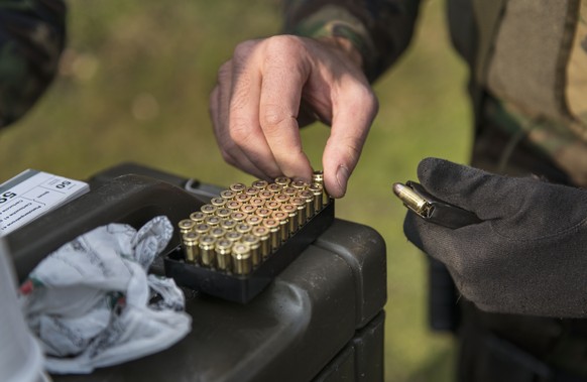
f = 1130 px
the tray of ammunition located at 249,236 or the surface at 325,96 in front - the tray of ammunition located at 249,236
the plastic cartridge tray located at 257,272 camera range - 23.2 inches
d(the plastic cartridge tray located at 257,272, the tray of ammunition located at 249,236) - 0.8 inches
